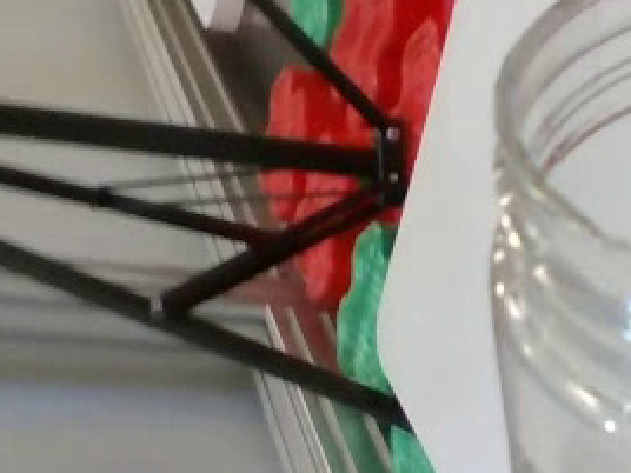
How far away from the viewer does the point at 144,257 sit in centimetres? 117.9 cm
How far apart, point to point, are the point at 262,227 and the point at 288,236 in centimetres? 32.8 cm
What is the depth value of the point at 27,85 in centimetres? 170.0 cm
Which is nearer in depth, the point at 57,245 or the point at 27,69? the point at 57,245
